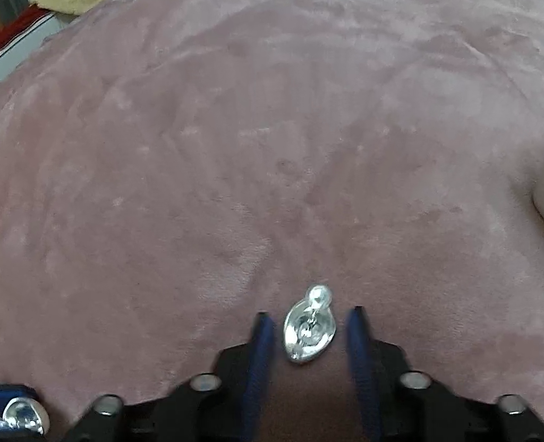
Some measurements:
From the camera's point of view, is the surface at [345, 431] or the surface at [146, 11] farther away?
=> the surface at [146, 11]
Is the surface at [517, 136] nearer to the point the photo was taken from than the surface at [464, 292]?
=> no
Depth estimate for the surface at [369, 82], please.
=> about 18.3 cm
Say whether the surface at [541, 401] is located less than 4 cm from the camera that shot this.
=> no
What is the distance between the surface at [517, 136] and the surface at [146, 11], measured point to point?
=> about 32.7 cm
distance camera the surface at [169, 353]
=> about 11.8 cm
